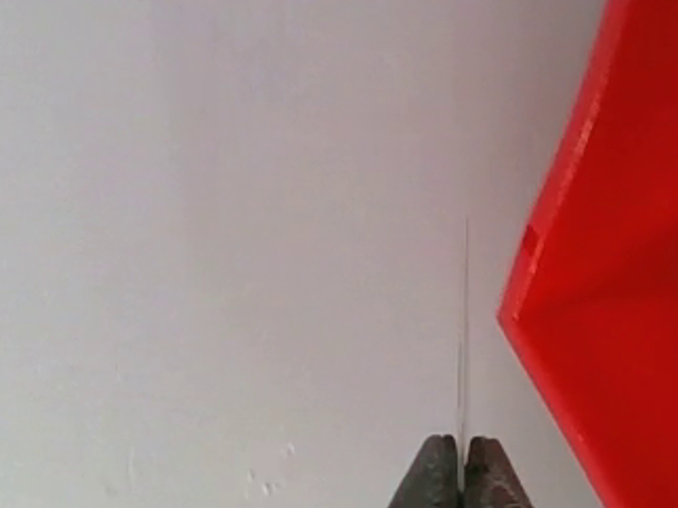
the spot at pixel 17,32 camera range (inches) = 9.8
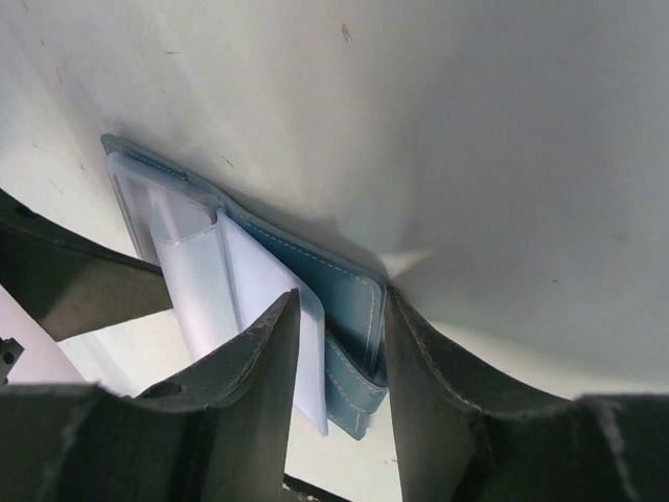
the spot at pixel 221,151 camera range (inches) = 6.6
